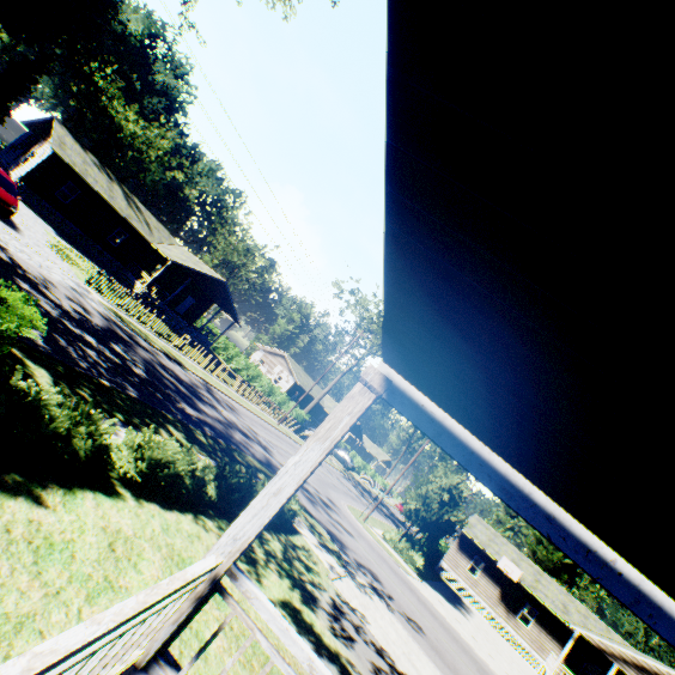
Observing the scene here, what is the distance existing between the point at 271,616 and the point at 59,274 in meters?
20.1

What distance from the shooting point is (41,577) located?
4.61m

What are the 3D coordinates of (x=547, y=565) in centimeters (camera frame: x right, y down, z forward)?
(2336, 2525, 4180)

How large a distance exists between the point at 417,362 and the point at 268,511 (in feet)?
6.62

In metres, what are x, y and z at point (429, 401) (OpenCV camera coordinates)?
(0.96, 0.67, 3.94)

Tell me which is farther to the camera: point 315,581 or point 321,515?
point 321,515

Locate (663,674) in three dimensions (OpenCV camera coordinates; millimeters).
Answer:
(21007, 21651, 24071)

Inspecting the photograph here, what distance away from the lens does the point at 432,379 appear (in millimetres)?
3272

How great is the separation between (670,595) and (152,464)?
8.36 m

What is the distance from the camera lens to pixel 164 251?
35.6 m

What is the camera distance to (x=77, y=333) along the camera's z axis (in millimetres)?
13258

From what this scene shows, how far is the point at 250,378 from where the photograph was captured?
45.9m

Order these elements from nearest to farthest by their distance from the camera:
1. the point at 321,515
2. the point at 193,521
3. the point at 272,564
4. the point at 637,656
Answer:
1. the point at 193,521
2. the point at 272,564
3. the point at 321,515
4. the point at 637,656

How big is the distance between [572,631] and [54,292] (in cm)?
4190

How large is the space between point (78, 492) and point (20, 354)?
4127 mm

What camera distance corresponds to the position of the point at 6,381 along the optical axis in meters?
5.78

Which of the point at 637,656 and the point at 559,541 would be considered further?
the point at 637,656

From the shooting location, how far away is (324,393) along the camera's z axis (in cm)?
4485

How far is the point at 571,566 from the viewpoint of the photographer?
4173 centimetres

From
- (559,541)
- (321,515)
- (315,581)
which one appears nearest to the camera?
(559,541)

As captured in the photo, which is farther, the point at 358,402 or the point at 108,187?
the point at 108,187

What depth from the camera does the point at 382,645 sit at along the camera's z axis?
35.2ft

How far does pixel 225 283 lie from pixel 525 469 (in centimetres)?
3825
